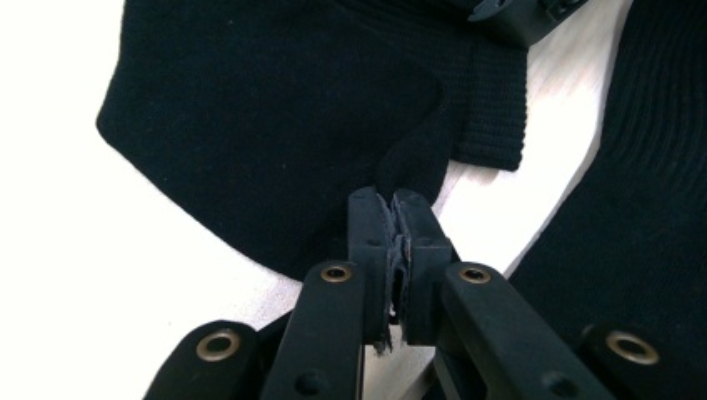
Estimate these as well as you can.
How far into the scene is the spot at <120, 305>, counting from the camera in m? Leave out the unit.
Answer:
0.11
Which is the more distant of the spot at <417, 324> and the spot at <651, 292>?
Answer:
spot at <651, 292>
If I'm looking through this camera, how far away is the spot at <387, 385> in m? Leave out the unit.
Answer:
0.10
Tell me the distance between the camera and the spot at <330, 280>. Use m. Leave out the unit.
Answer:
0.07
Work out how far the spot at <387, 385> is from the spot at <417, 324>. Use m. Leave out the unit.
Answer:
0.04
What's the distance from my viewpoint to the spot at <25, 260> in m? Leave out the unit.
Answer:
0.11
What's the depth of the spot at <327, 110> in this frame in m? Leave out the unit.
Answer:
0.11
